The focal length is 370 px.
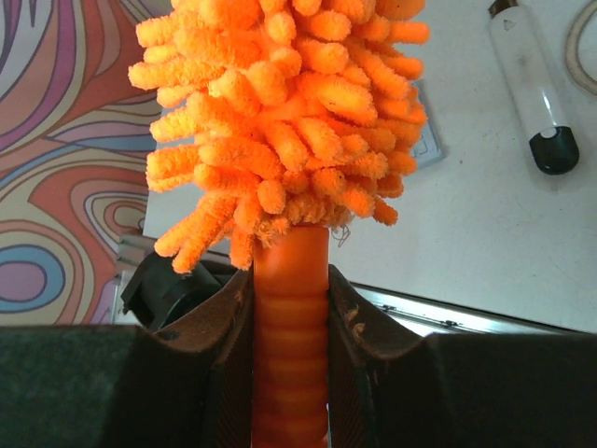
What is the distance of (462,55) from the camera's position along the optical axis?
0.333m

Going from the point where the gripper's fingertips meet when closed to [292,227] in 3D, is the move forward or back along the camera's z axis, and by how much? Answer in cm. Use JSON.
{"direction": "back", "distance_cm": 4.0}

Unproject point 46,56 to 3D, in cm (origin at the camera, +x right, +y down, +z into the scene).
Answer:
(-35.8, -24.4, 52.1)

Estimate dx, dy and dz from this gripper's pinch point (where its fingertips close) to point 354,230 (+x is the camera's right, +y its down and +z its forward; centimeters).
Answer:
(6.0, -1.5, 22.9)

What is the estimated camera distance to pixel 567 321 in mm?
271

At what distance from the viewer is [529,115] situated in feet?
0.938

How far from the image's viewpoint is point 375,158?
0.104 meters

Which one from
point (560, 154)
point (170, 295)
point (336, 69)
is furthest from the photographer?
point (170, 295)

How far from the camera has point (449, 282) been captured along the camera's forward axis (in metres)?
0.321

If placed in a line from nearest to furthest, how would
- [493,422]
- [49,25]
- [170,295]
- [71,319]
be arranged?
[493,422] → [170,295] → [49,25] → [71,319]

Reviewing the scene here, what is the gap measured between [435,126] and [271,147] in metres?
0.285

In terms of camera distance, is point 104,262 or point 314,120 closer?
point 314,120

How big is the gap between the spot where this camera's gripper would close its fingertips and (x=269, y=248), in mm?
41

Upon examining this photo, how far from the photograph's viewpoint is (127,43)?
60.8cm

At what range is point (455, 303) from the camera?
0.317 meters

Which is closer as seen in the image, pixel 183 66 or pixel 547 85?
pixel 183 66

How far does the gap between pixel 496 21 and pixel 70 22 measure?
56.9cm

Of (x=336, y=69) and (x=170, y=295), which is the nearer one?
(x=336, y=69)

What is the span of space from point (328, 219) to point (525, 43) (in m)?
0.292

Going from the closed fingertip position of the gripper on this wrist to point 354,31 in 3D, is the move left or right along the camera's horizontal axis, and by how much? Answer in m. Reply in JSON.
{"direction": "right", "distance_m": 0.018}

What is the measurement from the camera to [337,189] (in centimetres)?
10.2

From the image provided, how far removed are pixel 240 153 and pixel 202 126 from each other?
1.9cm

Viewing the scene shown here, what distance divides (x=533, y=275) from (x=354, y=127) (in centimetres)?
25.5

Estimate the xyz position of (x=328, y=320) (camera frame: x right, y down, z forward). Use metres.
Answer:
(0.009, 0.027, 0.107)

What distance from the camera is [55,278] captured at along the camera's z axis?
0.558 meters

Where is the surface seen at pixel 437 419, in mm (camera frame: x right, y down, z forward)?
(14, 19, 36)

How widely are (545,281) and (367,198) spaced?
0.248 m
